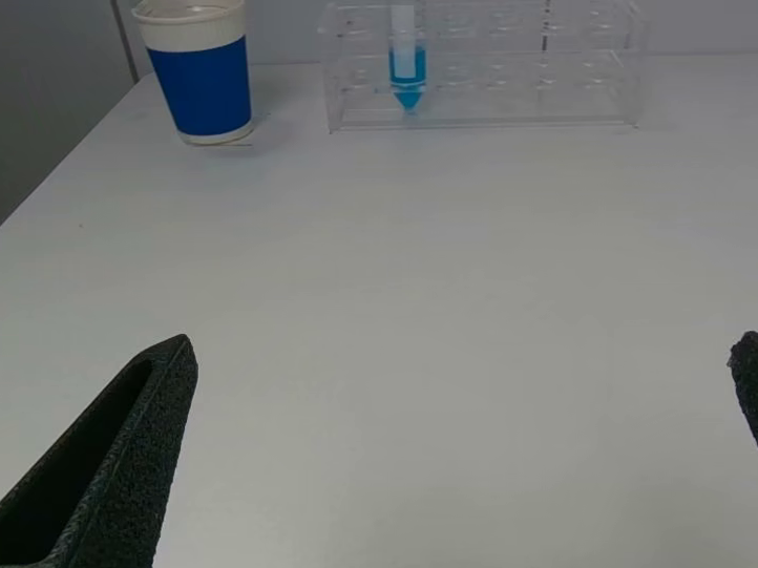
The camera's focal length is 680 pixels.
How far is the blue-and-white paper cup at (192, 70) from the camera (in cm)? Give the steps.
Actual size ~ 6.6 cm
Endpoints: (157, 73), (247, 67)
Apparent size = sqrt((247 - 157)**2 + (73 - 67)**2) = 90 px
Distance from the camera = focal length * actual size / apparent size = 680 * 6.6 / 90 = 49.9 cm
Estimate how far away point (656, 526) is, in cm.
25.3
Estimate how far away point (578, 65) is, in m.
0.595
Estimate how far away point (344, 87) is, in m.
0.577
